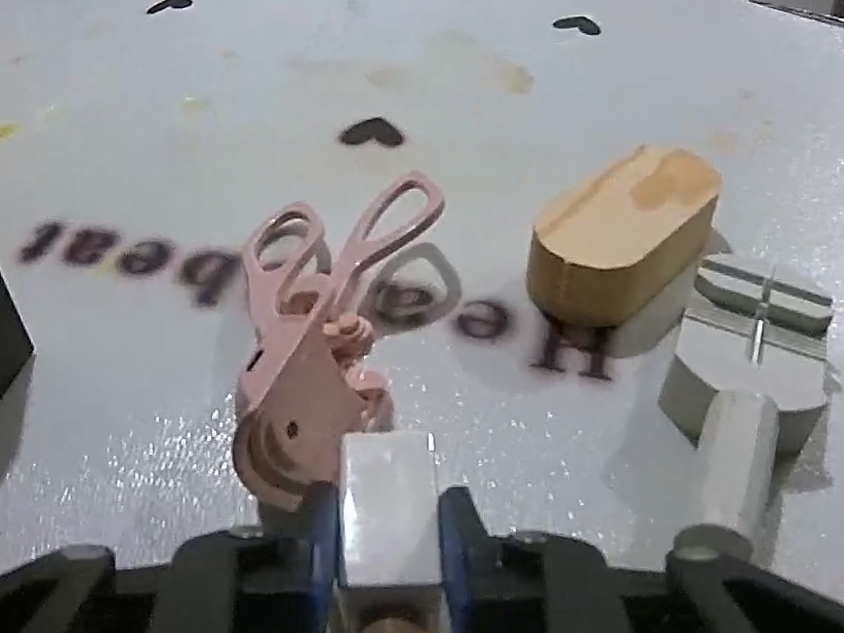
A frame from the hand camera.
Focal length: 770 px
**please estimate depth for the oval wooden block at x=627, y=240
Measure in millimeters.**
225 millimeters

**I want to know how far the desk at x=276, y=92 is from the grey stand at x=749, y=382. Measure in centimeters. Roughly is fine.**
25 centimeters

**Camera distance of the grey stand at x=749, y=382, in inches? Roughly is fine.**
7 inches

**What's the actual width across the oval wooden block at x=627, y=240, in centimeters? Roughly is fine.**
4 centimeters

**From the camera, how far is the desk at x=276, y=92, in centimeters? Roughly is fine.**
35 centimeters

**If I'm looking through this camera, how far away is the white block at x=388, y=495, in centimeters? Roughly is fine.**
14 centimeters

